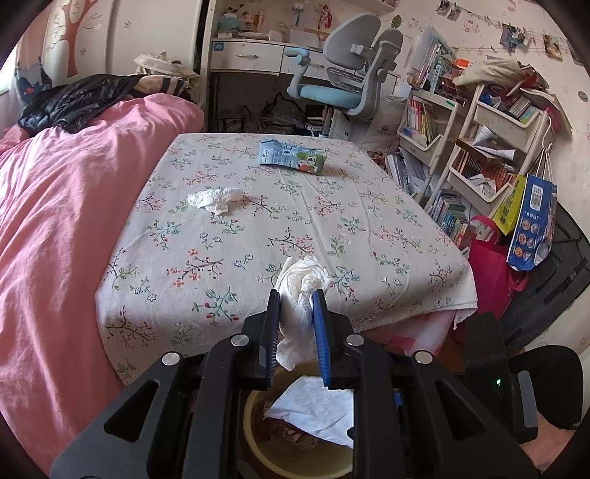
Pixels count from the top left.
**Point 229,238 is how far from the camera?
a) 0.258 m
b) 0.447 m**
a) 0.258 m

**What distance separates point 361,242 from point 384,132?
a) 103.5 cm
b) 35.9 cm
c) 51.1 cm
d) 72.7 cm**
a) 103.5 cm

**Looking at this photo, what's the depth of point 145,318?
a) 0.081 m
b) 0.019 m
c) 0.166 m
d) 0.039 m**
c) 0.166 m

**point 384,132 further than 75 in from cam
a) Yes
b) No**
b) No

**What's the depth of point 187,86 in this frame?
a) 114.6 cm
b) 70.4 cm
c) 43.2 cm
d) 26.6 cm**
b) 70.4 cm

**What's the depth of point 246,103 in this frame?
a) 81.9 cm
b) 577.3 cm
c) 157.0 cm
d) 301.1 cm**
c) 157.0 cm

